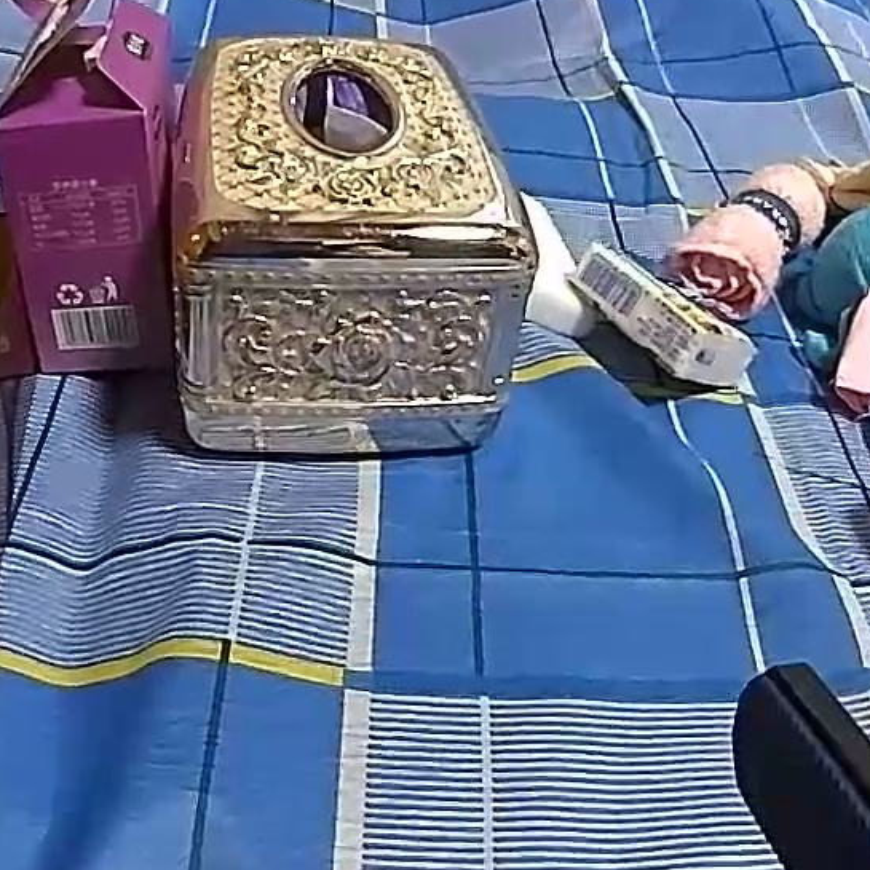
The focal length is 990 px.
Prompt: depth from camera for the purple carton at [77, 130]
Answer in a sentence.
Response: The camera is separated from the purple carton at [77, 130] by 337 mm.

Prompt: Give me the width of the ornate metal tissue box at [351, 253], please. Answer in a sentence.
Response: The real-world width of the ornate metal tissue box at [351, 253] is close to 118 mm.

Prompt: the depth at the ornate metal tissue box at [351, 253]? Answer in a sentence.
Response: Judging by eye, the ornate metal tissue box at [351, 253] is 312 mm from the camera.

